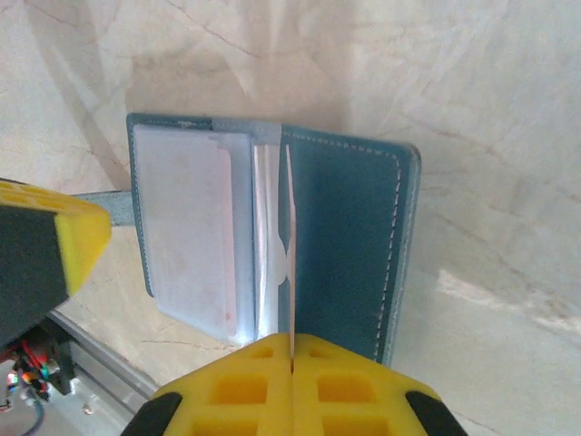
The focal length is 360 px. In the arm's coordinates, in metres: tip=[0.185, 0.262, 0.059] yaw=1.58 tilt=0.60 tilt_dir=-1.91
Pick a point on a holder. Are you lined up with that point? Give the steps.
Holder: pixel (341, 236)
Spot straight below the gripper: (345, 301)
Gap right in the image ~ -0.002 m
Gap up in the image ~ 0.022 m
Image right, in the arm's axes = (cos(yaw), sin(yaw)) = (cos(1.58), sin(1.58)) = (-0.009, 1.000)
Image up, in the arm's axes = (-sin(yaw), cos(yaw)) = (-1.000, -0.009)
Move = gap right * image right + gap up * image up = -0.002 * (-0.009, 1.000) + 0.022 * (-1.000, -0.009) = (-0.022, -0.002) m
Goal = tip + move = (0.185, 0.262) + (-0.022, -0.002) = (0.163, 0.260) m
Distance to move = sqrt((-0.022)**2 + (-0.002)**2) = 0.022 m
Lined up (within 0.02 m)? 0.022 >= 0.02, so no
